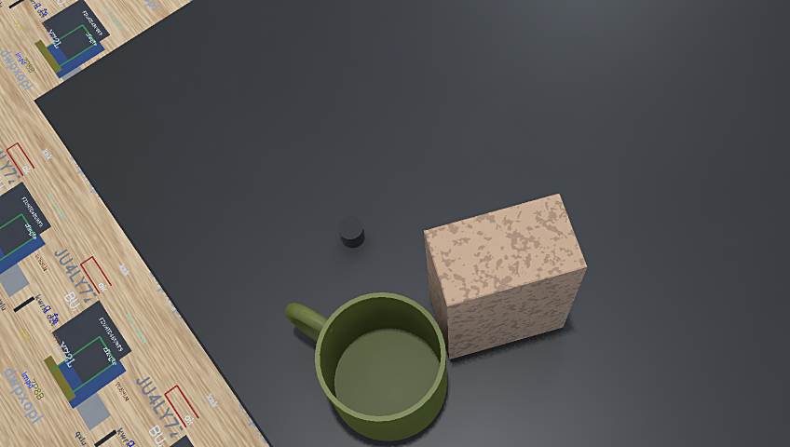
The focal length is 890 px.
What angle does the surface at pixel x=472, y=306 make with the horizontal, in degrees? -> 90°.
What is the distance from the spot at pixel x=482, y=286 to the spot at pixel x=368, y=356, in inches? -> 5.7 inches.
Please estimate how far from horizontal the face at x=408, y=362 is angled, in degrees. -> 0°.
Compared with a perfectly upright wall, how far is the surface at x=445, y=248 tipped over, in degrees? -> 90°.
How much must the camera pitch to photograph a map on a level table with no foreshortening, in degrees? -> 23°.
